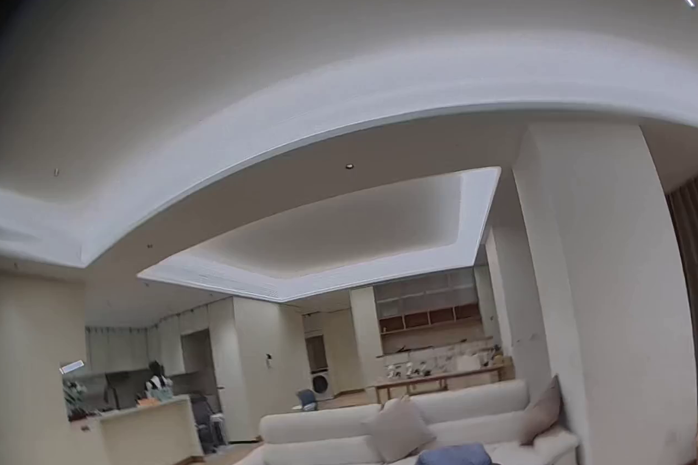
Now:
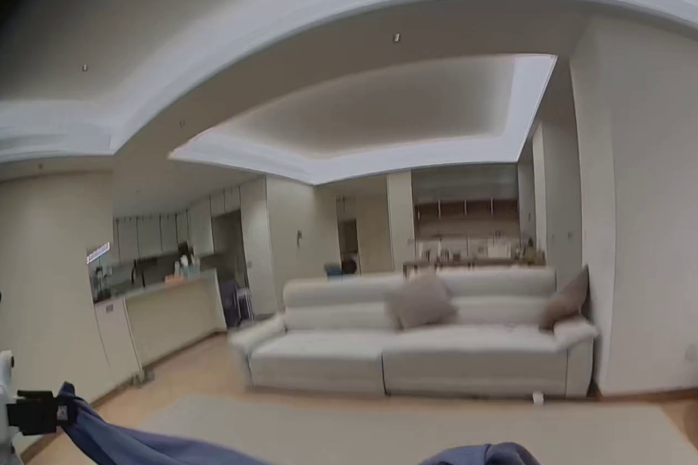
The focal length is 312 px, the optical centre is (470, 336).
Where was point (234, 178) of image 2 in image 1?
[202, 298]
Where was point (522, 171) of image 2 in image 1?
[479, 274]
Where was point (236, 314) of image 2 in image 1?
[212, 439]
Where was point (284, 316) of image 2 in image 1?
[263, 450]
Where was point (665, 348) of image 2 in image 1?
[645, 439]
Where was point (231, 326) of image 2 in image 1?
[207, 452]
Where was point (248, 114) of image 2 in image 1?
[213, 239]
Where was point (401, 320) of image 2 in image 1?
[383, 454]
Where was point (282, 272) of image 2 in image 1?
[255, 397]
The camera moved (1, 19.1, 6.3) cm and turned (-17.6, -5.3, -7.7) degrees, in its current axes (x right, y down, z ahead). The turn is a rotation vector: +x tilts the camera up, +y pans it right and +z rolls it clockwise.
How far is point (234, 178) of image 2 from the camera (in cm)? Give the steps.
Same point in image 1: (202, 298)
Lens distortion: too large to triangulate
Estimated depth ≈ 355.4 cm
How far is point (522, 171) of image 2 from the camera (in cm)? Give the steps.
Same point in image 1: (479, 274)
Lens distortion: too large to triangulate
Estimated depth ≈ 485.1 cm
